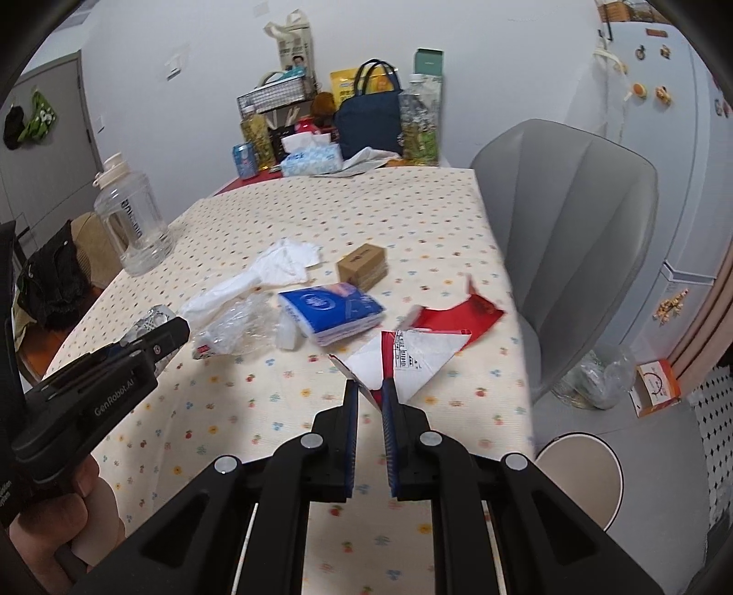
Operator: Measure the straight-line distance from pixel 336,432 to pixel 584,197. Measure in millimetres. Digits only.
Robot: 606
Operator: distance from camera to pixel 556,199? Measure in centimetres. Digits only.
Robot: 47.0
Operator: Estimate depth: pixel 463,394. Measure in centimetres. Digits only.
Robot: 18.6
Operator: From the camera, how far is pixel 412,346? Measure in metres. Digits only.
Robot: 0.146
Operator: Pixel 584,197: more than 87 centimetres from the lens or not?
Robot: no
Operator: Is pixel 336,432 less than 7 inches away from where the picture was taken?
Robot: yes
